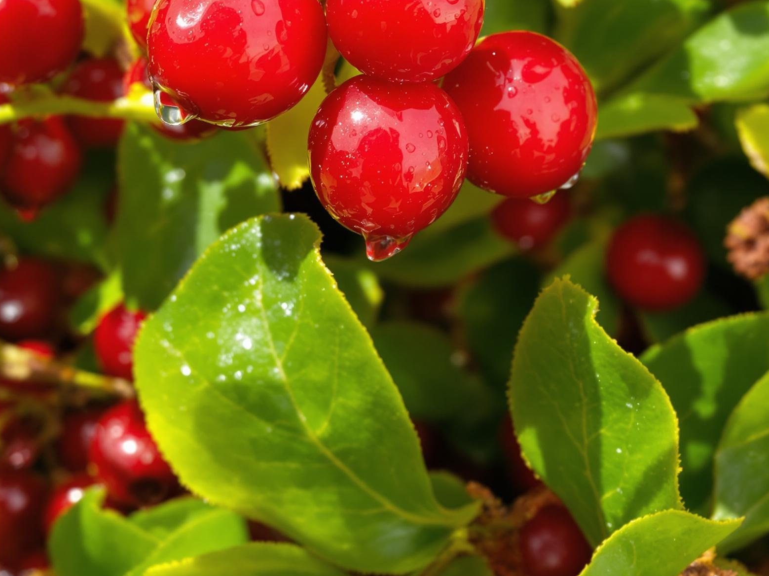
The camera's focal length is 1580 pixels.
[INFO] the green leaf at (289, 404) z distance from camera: 98 millimeters.
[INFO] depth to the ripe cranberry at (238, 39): 83 millimeters.
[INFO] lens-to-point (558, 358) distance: 94 millimeters.
